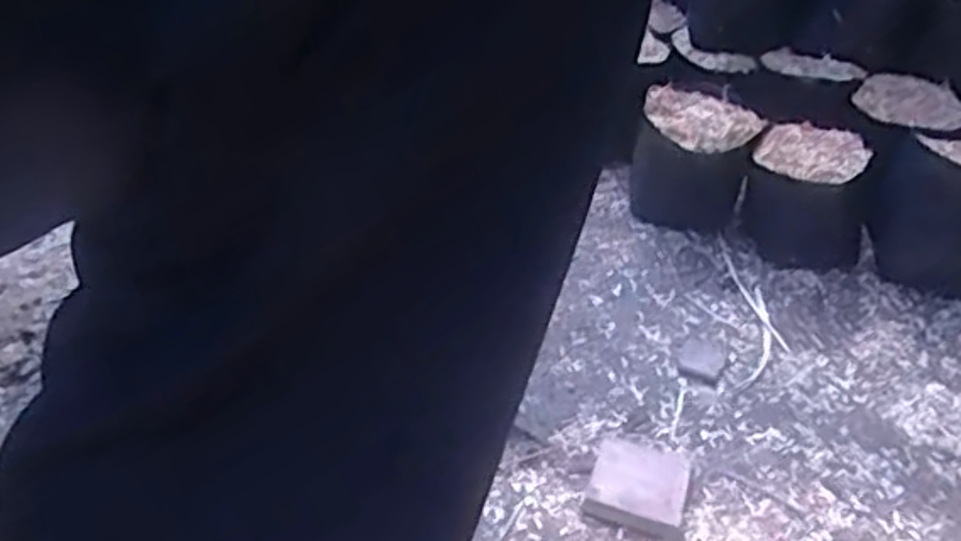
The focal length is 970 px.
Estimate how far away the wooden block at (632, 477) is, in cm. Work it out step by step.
Opposite edges: (593, 466), (687, 492)
True span ≈ 6.0 cm
Apparent span = √((687 - 593)² + (492 - 466)²) = 98 px
Distance = focal length · true span / apparent span = 970 · 6.0 / 98 = 59.4 cm
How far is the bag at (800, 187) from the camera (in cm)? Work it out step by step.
Opposite edges: (808, 122), (808, 269)
True span ≈ 12.3 cm
Apparent span = 269 - 122 = 147 px
Distance = focal length · true span / apparent span = 970 · 12.3 / 147 = 81.2 cm
